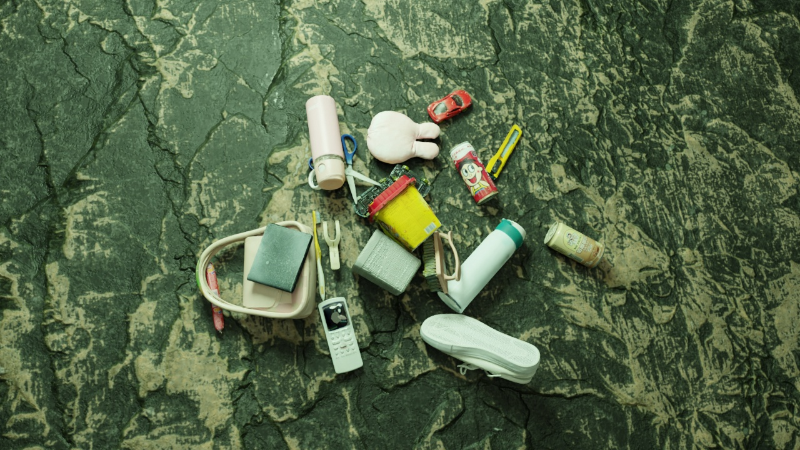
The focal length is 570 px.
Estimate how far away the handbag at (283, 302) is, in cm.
114.2
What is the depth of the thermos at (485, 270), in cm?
119.9
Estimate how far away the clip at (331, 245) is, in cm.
117.4
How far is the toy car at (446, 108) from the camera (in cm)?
129.2
